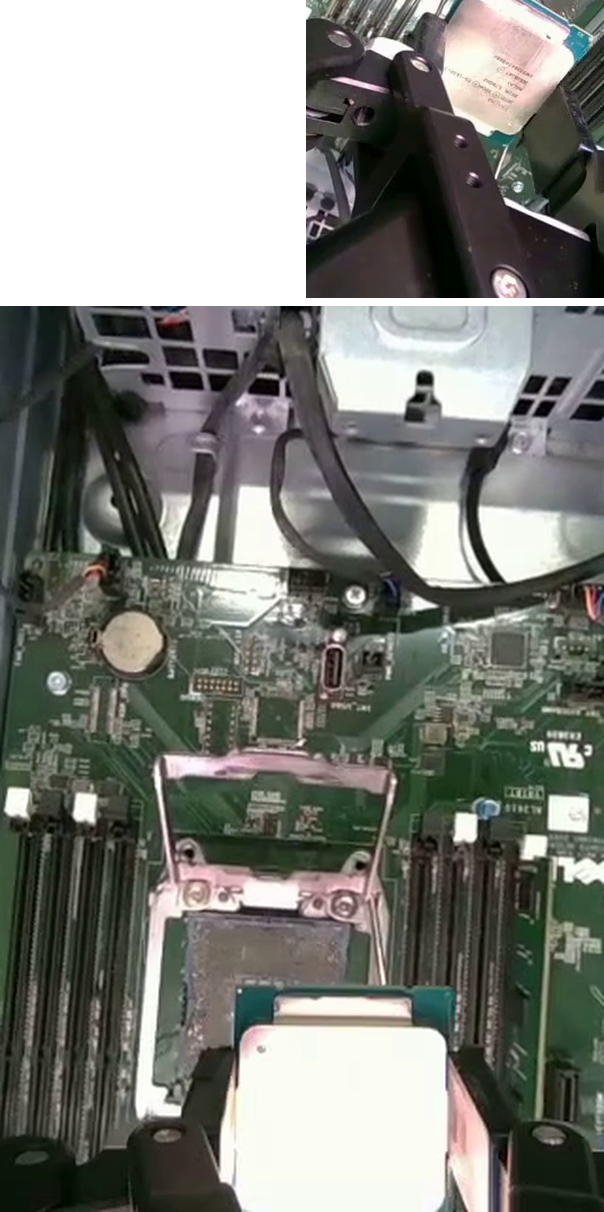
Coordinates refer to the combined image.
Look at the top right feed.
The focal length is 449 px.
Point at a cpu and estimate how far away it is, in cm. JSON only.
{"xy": [505, 68], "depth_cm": 14.6}
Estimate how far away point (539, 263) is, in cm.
8.0
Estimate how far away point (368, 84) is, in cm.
10.3
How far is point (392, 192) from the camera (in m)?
0.092
